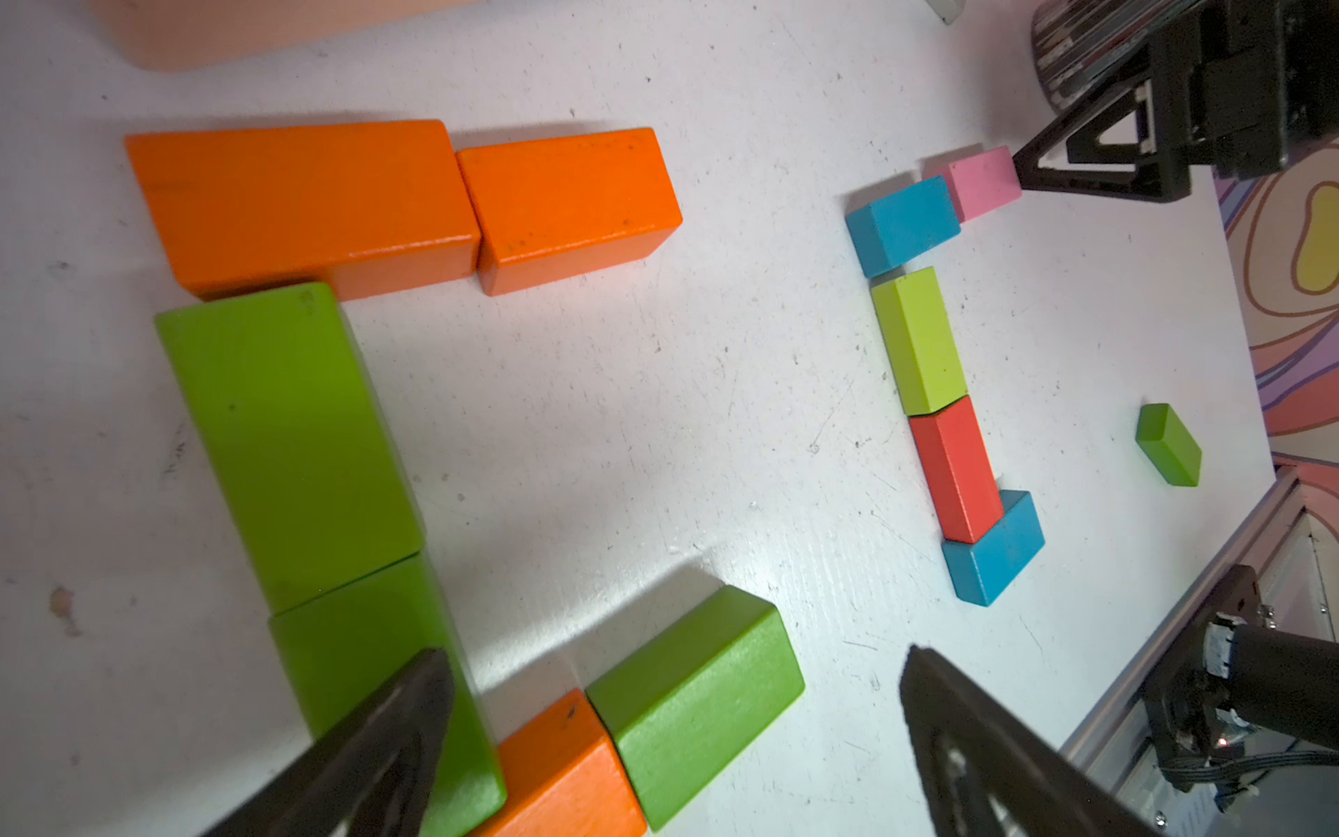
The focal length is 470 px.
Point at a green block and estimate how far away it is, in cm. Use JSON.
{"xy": [690, 699], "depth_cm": 13.1}
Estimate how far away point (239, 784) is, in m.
0.109
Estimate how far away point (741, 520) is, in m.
0.176
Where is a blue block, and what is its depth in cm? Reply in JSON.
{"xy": [909, 222], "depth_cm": 21.1}
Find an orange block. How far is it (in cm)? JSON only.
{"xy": [341, 204], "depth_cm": 10.3}
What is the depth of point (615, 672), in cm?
14.7
